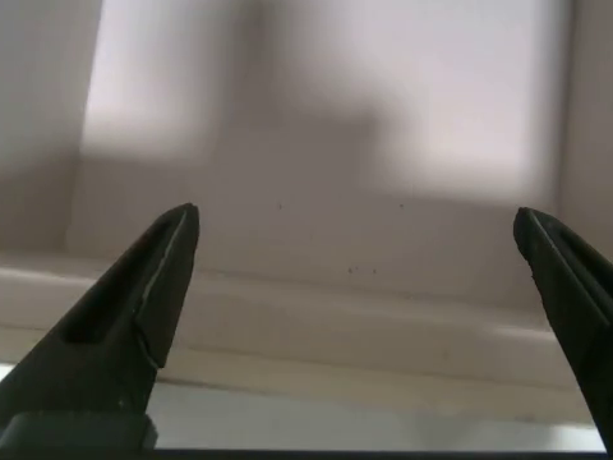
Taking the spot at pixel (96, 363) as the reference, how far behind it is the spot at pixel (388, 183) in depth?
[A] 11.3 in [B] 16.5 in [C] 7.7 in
C
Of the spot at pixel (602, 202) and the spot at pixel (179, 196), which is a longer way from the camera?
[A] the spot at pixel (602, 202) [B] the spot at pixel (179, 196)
B
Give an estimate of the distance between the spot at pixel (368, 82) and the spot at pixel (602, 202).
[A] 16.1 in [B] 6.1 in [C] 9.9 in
B
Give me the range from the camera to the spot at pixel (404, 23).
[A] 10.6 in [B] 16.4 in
A
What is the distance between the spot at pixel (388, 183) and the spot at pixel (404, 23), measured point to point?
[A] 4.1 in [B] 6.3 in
A
